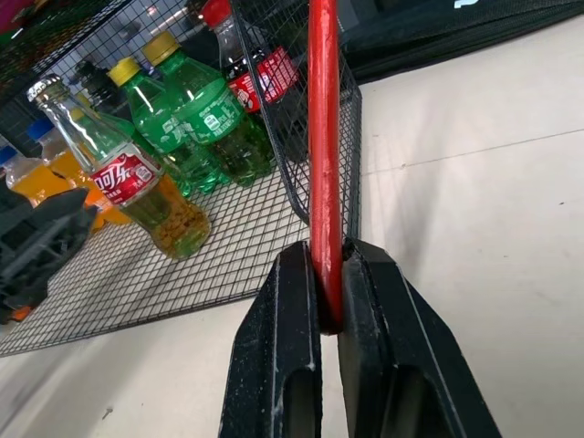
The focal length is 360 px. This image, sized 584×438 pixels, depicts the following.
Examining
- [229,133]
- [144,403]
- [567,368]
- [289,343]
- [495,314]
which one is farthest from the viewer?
[229,133]

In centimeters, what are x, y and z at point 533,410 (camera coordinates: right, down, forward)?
(8.7, 6.8, 12.6)

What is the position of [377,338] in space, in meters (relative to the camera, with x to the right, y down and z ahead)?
(0.016, 0.021, 0.063)

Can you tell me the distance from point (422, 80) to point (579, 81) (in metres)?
0.135

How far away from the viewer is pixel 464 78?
0.314 meters

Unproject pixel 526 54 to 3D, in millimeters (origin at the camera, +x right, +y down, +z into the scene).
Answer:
(197, -136, 292)

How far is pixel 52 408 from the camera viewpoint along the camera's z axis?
0.278 m

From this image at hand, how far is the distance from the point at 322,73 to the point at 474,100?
0.250 meters

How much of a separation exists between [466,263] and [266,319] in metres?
0.150

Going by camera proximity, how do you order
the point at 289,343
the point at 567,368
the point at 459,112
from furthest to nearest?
1. the point at 459,112
2. the point at 567,368
3. the point at 289,343

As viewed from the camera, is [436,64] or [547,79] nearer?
[547,79]

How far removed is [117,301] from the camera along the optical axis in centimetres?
34.9

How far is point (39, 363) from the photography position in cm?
34.0

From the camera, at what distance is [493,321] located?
15.7 centimetres

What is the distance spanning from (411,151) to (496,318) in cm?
15.4

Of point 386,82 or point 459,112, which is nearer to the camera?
point 459,112

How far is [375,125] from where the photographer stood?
0.334 metres

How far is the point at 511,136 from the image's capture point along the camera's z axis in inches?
9.24

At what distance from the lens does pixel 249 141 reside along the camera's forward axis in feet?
1.136

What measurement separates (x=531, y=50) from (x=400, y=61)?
0.117 m

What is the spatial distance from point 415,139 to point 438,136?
1.8cm

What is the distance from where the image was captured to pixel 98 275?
1.375ft

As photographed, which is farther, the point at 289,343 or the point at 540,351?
the point at 540,351
